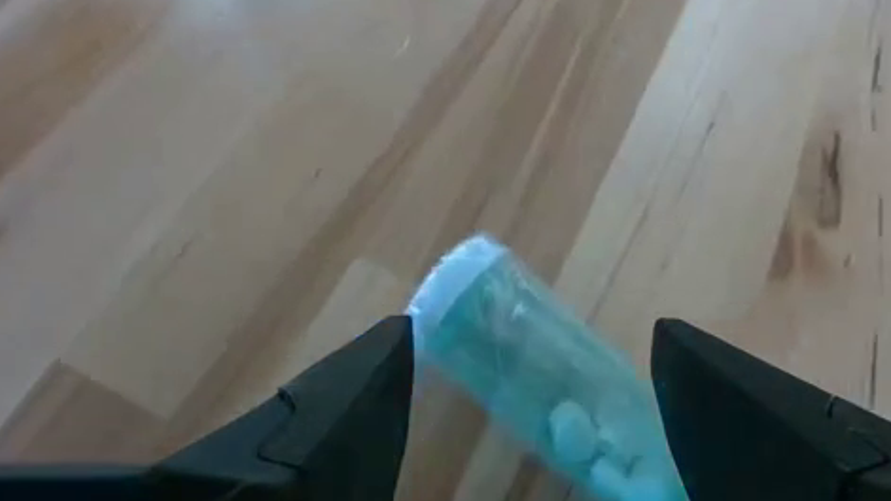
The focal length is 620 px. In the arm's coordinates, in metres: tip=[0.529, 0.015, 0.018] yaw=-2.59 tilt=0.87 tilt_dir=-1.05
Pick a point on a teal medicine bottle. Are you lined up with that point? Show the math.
Teal medicine bottle: at (545, 392)
Spot straight below the gripper: (541, 361)
Offset right in the image ≈ 0.000 m
Offset up in the image ≈ -0.005 m
Image right, in the arm's axes = (cos(yaw), sin(yaw)) = (cos(-2.59), sin(-2.59)) = (-0.852, -0.524)
Image up, in the arm's axes = (-sin(yaw), cos(yaw)) = (0.524, -0.852)
Move = offset right × image right + offset up × image up = 0.000 × (-0.852, -0.524) + (-0.005) × (0.524, -0.852) = (-0.003, 0.004) m
Target = tip + move = (0.529, 0.015) + (-0.003, 0.004) = (0.526, 0.019) m
Distance to move = √((-0.003)² + 0.004²) = 0.005 m
Lined up (within 0.02 m)? 0.005 < 0.02, so yes
